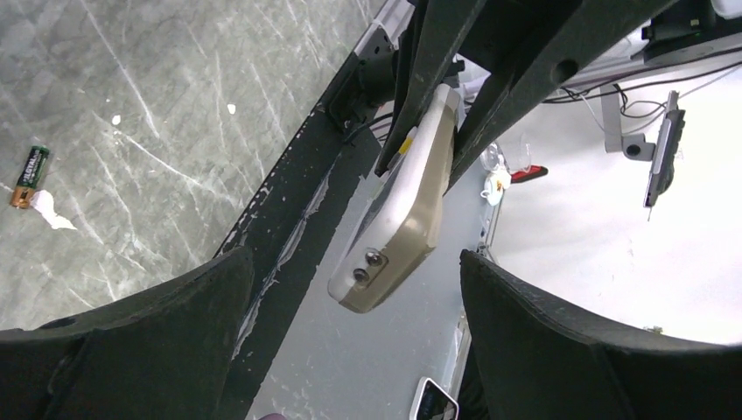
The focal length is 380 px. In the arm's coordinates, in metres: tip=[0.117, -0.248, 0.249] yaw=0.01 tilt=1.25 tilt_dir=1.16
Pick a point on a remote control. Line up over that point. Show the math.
Remote control: at (410, 201)
Spot straight below the gripper: (128, 262)
Error right in the picture ≈ -0.028 m (measured parallel to the ground, though from here the point appears right of the landing spot)
Error up in the picture ≈ 0.013 m
Picture right, in the arm's axes = (cos(yaw), sin(yaw)) = (cos(0.01), sin(0.01)) = (1.000, 0.010)
Picture up, in the arm's axes = (-sin(yaw), cos(yaw)) = (-0.010, 1.000)
Move = error right * picture right + error up * picture up = -0.028 * (1.000, 0.010) + 0.013 * (-0.010, 1.000) = (-0.028, 0.013) m
New position = tip + move = (0.117, -0.248) + (-0.028, 0.013) = (0.089, -0.235) m
Length of the move = sqrt((-0.028)^2 + 0.013^2) = 0.031 m
Lined up already (within 0.02 m)? 0.031 >= 0.02, so no
